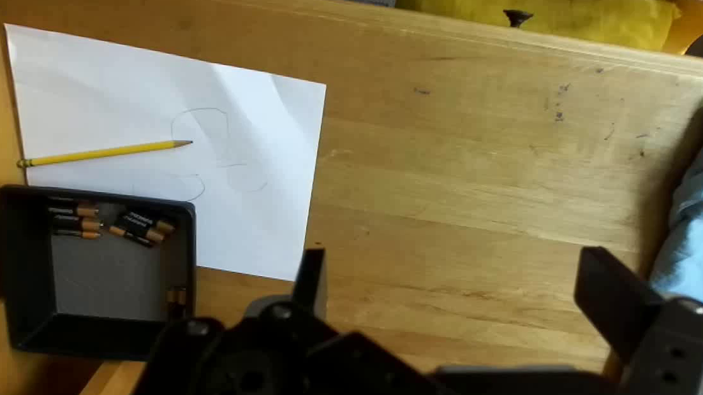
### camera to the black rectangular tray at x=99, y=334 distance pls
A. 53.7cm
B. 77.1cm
A

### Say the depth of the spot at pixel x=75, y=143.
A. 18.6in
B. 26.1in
A

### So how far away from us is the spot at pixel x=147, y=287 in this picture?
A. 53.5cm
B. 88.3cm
A

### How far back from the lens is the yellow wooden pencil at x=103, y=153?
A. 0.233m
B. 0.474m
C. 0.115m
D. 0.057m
B

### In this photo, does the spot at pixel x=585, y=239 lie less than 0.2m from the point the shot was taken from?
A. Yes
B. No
B

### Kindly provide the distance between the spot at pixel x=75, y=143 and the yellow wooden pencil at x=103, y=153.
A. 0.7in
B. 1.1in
B

